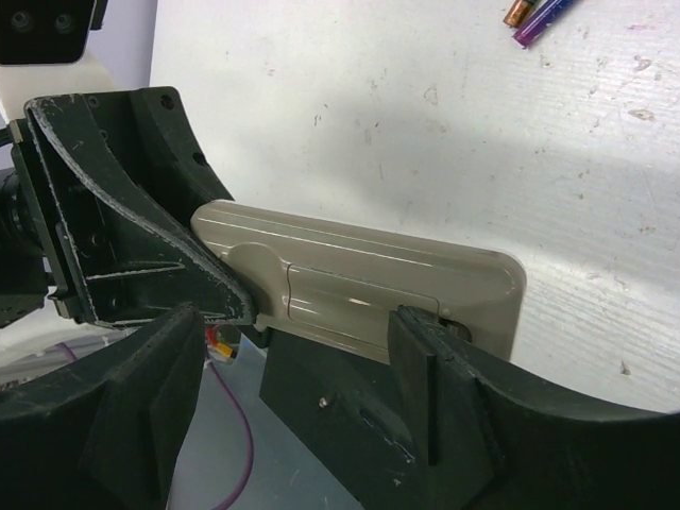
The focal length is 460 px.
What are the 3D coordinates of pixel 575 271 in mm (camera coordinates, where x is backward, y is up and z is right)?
(-254, -9, 125)

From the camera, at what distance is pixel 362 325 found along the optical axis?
0.522 ft

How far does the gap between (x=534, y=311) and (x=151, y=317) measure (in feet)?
0.679

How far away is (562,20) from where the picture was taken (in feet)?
0.821

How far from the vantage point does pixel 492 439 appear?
0.239 feet

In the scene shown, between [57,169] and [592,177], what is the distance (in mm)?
254

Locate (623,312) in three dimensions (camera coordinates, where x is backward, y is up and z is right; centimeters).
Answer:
(-24.0, -2.9, 14.1)

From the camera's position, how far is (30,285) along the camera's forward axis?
0.916 ft

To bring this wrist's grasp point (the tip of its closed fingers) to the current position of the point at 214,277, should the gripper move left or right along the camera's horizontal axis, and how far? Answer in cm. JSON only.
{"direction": "left", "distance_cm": 3.5}

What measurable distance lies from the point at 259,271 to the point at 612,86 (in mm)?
198

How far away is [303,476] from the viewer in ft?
1.401

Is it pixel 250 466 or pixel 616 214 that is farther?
pixel 250 466

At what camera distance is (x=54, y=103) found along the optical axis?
0.175 metres

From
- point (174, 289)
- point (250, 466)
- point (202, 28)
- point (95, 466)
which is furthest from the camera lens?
point (202, 28)

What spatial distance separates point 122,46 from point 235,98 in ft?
0.858

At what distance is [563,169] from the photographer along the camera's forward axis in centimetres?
25.5

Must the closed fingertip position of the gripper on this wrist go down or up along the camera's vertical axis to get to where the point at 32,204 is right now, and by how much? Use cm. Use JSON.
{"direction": "up", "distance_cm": 4.0}

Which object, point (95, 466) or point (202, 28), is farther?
point (202, 28)

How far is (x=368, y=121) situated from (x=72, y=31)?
208mm

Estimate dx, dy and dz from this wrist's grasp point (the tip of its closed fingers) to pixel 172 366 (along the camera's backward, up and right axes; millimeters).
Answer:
(39, -9, -27)

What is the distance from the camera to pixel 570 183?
253 millimetres

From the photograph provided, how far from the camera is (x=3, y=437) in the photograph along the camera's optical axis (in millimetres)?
47

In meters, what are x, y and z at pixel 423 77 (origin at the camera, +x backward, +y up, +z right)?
(-0.314, 0.120, 0.055)

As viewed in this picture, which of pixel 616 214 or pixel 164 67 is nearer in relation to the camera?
pixel 616 214

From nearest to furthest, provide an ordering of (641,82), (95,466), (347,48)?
(95,466), (641,82), (347,48)

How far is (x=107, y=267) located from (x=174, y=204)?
0.139 feet

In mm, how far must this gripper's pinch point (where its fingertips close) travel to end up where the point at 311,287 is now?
18
